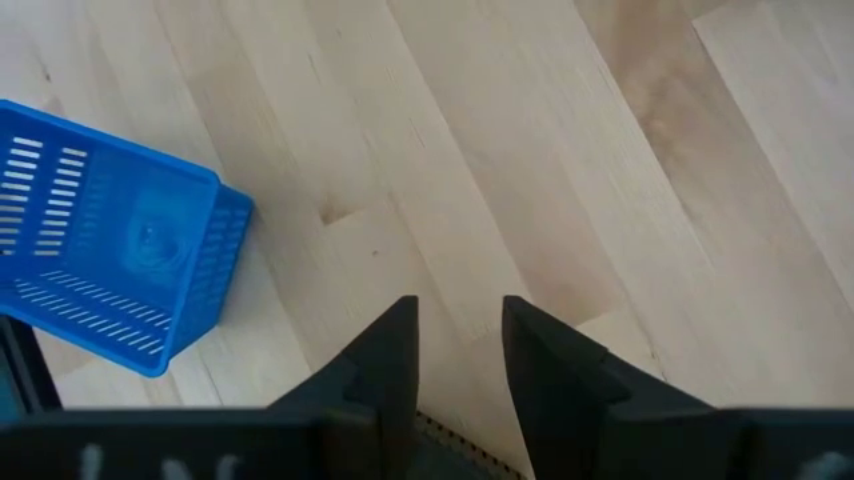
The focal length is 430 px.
Along the gripper's pointing direction, how far is the fingertip plane from the blue basket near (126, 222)? Measure in centimeters. Just the number. 18.6
Would you say the blue basket is left or right of the gripper? left
